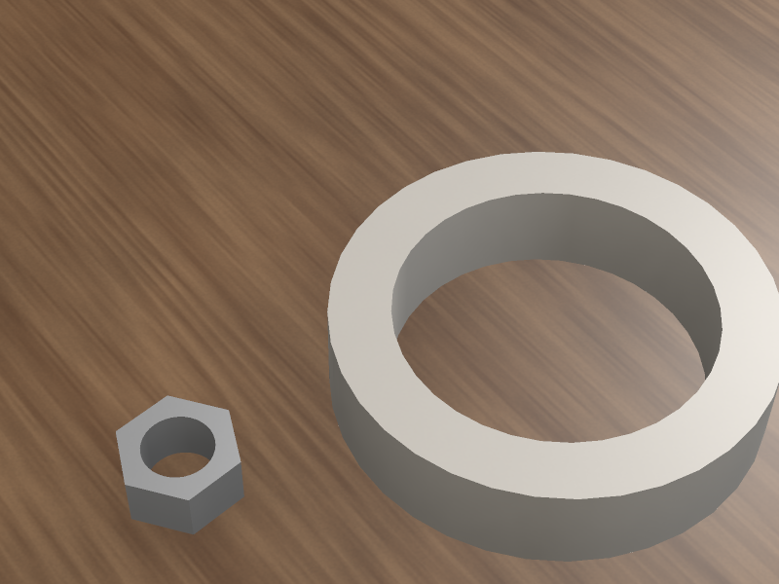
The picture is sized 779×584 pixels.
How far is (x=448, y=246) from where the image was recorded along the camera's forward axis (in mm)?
409

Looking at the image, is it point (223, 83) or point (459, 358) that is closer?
point (459, 358)

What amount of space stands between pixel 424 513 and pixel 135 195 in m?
0.127

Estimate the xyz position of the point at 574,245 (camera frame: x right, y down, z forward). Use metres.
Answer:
(0.047, -0.012, 0.419)

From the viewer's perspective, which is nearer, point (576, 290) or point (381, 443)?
point (381, 443)

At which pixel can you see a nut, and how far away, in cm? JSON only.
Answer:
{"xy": [171, 437], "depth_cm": 37.8}

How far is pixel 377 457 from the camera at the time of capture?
1.211 ft

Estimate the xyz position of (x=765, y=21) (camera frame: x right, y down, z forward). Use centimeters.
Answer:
(11.1, -8.0, 48.9)

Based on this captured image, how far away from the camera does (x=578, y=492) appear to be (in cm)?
34.8

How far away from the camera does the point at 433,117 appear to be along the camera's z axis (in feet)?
1.510

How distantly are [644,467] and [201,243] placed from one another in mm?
137

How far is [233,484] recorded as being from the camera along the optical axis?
368mm

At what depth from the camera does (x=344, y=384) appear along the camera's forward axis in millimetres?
370

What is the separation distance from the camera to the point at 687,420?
0.361m

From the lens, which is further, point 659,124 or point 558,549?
point 659,124

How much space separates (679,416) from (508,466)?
0.040 metres

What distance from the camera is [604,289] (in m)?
0.418

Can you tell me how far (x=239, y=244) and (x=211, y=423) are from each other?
6.9 centimetres
